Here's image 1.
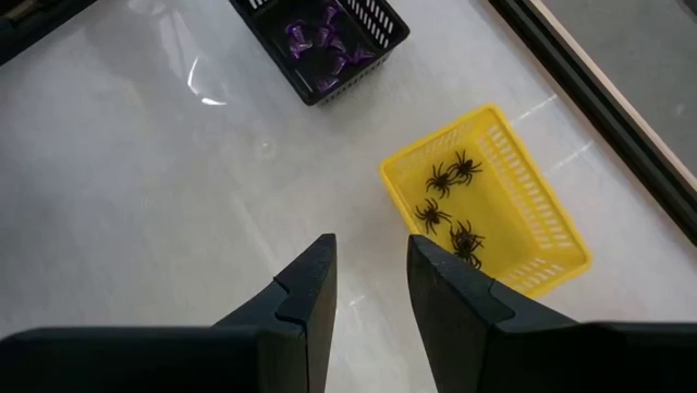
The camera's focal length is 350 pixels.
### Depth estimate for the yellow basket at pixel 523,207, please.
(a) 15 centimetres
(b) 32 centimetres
(b) 32 centimetres

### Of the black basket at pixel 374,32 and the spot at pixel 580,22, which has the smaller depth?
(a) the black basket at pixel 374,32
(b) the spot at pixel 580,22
(a) the black basket at pixel 374,32

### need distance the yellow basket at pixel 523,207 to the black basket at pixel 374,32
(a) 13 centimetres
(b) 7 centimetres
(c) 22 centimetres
(c) 22 centimetres

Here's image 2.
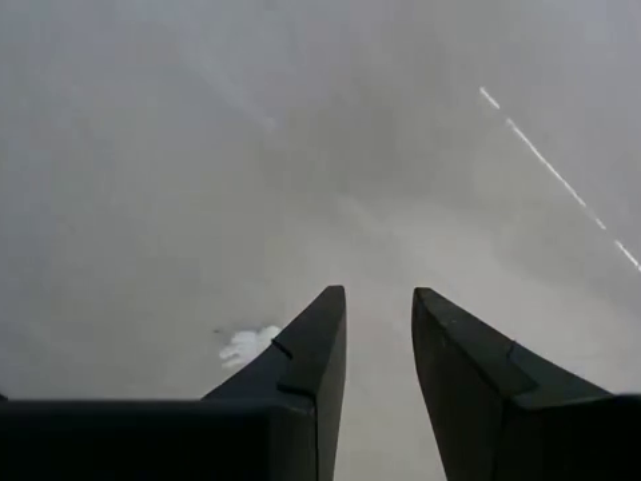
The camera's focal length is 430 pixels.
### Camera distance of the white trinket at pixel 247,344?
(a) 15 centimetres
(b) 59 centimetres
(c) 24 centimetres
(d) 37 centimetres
(c) 24 centimetres

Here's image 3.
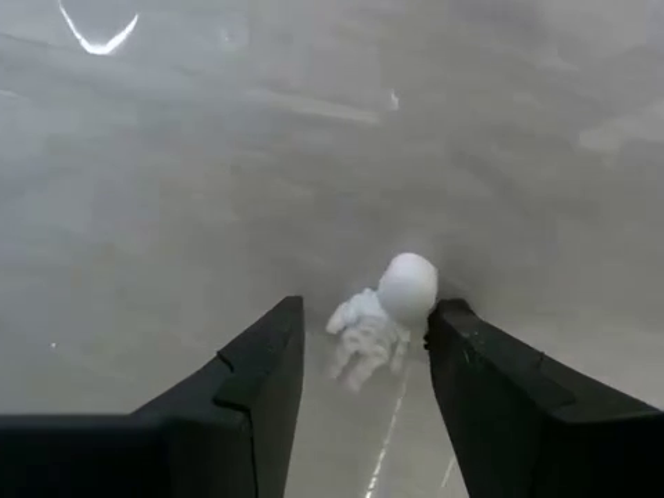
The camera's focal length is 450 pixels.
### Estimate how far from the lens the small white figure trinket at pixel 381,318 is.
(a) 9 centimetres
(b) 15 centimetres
(a) 9 centimetres

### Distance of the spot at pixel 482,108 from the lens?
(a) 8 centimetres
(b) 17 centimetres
(a) 8 centimetres

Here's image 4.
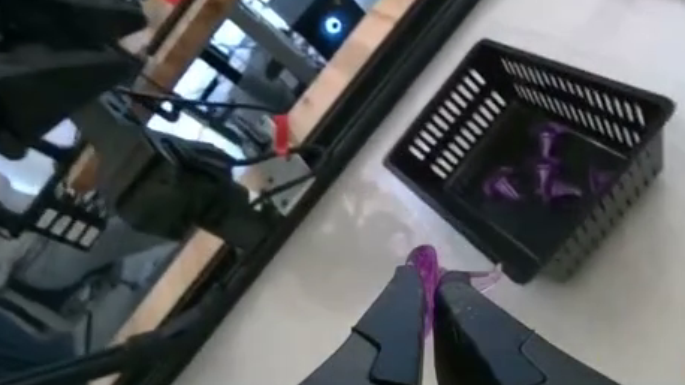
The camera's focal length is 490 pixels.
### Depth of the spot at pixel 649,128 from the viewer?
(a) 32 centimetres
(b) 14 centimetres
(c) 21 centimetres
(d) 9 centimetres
(c) 21 centimetres

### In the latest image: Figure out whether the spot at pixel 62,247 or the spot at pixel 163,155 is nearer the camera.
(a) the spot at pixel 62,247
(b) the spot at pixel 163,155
(b) the spot at pixel 163,155

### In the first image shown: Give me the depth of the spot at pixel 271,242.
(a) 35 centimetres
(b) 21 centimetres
(a) 35 centimetres

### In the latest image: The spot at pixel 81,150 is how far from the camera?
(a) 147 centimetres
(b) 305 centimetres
(a) 147 centimetres

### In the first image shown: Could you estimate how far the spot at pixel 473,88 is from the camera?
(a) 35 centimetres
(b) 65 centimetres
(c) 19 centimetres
(a) 35 centimetres

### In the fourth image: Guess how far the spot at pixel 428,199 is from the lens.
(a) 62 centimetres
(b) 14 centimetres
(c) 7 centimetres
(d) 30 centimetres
(d) 30 centimetres

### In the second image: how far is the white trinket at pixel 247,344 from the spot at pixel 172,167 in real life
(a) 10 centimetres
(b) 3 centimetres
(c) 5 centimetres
(a) 10 centimetres

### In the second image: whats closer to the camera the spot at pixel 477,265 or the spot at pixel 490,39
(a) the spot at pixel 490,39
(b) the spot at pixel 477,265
(a) the spot at pixel 490,39

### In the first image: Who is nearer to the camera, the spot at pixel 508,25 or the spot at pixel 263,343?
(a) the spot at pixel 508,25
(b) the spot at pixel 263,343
(b) the spot at pixel 263,343

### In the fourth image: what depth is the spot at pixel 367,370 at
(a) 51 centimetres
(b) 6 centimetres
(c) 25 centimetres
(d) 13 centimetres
(b) 6 centimetres

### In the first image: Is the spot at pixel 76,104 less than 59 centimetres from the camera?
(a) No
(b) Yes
(b) Yes

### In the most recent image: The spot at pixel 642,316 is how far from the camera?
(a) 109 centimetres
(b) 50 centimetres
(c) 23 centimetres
(c) 23 centimetres

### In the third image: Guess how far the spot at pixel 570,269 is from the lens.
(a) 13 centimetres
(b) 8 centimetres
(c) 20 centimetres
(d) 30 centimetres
(b) 8 centimetres

